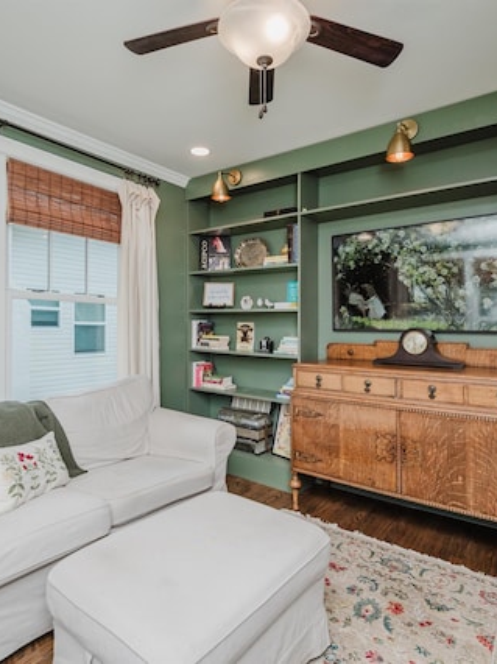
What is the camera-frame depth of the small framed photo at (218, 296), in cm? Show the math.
Opposite edges: (202, 295), (234, 295)
True size across the line of sight: about 29.3 cm
Size in pixels = 234 - 202 = 32 px
Focal length: about 420 px
Depth = focal length * true size / size in pixels = 420 * 29.3 / 32 = 384.6 cm
